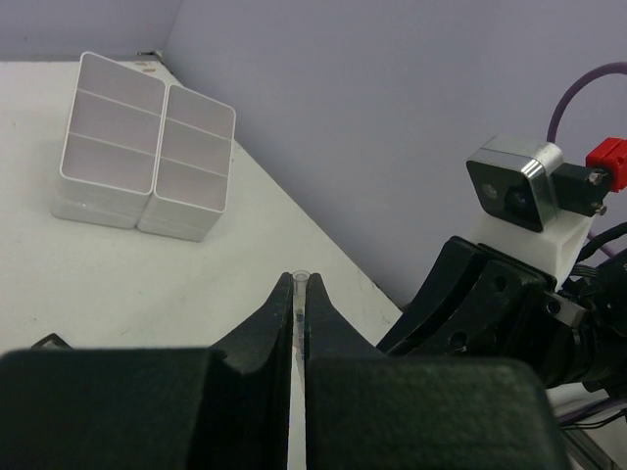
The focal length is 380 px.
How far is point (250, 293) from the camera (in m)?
0.539
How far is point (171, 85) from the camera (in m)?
0.494
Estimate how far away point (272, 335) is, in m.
0.088
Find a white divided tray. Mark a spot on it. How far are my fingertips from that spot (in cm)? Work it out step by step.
Where the fingertips would meet: at (298, 301), depth ≈ 14.8 cm
White divided tray: at (188, 200), depth ≈ 49.8 cm
Ahead = object depth - fingertip depth = 49.8 - 14.8 = 35.0 cm
Right of the fingertips ≈ -16.3 cm
Down from the fingertips ≈ -7.4 cm
Straight-line distance = sqrt(ahead^2 + right^2 + down^2) = sqrt(35.0^2 + (-16.3)^2 + (-7.4)^2) = 39.3 cm
